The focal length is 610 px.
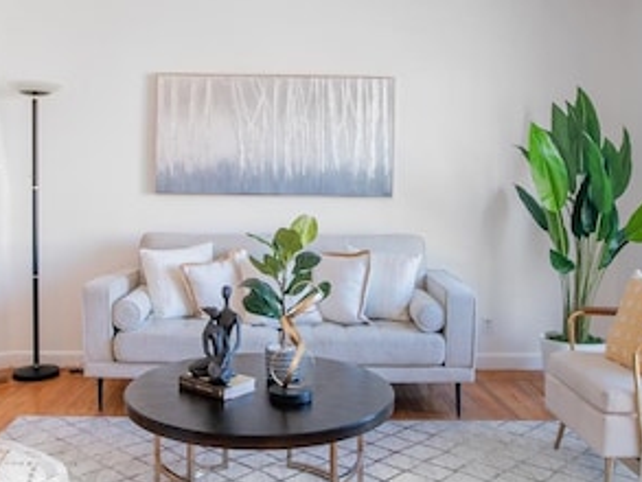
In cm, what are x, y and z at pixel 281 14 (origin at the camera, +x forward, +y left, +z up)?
(412, 27, 158)

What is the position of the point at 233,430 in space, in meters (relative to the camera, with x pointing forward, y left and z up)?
(2.02, 0.29, -0.61)

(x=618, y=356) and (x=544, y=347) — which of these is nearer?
(x=618, y=356)

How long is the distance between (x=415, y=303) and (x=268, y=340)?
0.89m

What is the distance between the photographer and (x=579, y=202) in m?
3.58

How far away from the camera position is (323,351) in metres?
3.37

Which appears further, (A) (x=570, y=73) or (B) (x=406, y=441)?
(A) (x=570, y=73)

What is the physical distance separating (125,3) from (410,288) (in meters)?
2.74

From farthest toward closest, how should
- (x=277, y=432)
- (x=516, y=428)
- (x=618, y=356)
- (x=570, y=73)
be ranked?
(x=570, y=73) → (x=516, y=428) → (x=618, y=356) → (x=277, y=432)

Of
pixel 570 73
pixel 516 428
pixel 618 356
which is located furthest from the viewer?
pixel 570 73

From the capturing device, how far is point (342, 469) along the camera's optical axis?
2739 millimetres

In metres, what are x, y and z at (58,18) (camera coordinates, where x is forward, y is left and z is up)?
(4.10, 1.82, 1.55)

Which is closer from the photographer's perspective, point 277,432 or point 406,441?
point 277,432

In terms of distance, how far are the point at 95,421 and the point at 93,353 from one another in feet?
1.18

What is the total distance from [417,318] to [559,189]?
1120 mm

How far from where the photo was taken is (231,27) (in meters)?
4.13

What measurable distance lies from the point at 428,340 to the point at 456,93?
182 cm

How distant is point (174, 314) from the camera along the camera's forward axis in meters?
3.57

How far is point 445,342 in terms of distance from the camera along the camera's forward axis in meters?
3.41

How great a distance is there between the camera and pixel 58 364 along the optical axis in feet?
14.0

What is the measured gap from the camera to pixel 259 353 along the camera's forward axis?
3105 mm

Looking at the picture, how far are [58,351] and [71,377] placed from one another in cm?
31

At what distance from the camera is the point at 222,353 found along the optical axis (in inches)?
92.5
